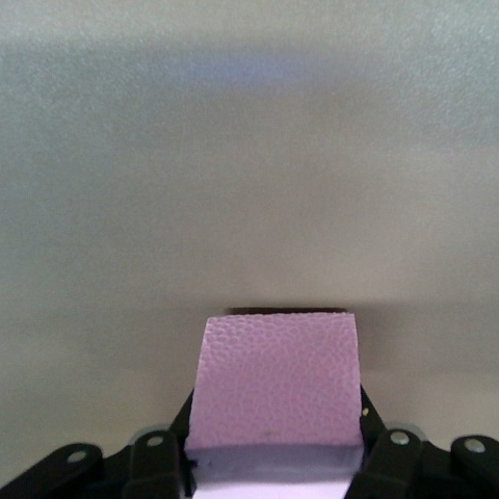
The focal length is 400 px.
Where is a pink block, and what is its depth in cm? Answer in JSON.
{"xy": [278, 378], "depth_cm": 12.8}
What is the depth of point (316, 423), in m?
0.12
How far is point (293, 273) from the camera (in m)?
0.17
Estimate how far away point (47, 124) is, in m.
0.15
